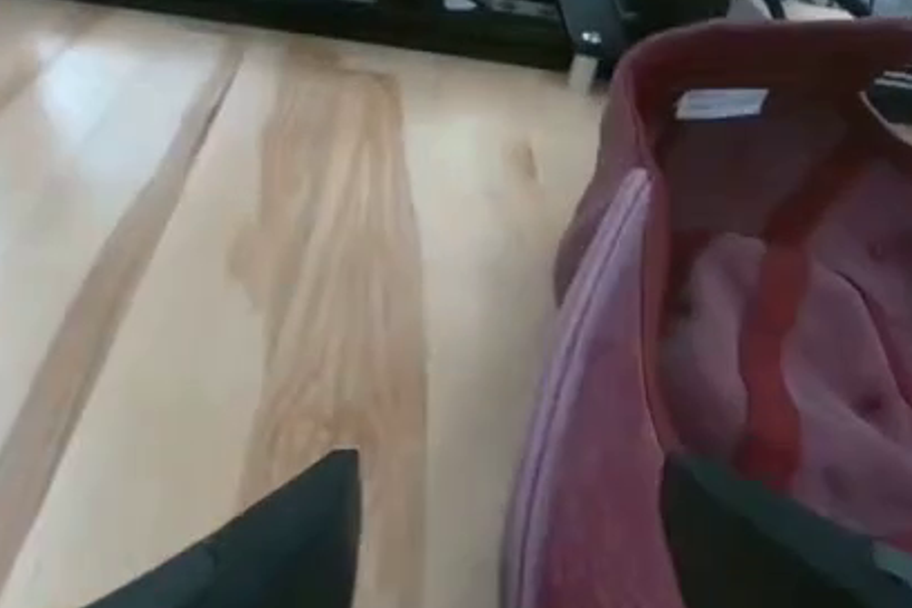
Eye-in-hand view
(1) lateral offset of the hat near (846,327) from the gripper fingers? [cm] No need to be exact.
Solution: 12 cm to the right
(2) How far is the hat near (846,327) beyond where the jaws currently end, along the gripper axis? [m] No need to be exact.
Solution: approximately 0.12 m
